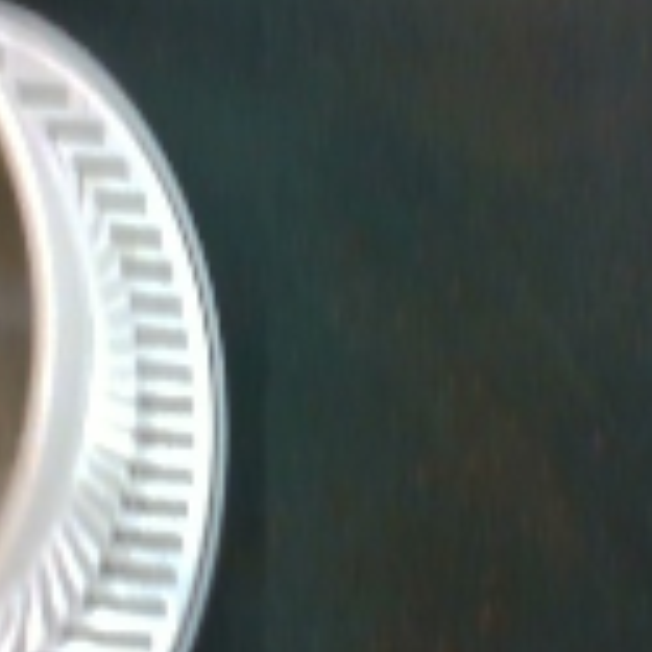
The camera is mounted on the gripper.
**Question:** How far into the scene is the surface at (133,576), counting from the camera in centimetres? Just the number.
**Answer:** 32.7

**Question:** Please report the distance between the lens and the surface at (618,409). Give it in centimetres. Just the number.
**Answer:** 35.7

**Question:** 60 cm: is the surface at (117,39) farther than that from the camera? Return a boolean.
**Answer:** False

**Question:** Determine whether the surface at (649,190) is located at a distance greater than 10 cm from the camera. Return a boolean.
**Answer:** True

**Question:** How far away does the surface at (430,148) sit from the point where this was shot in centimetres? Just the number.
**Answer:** 36.3

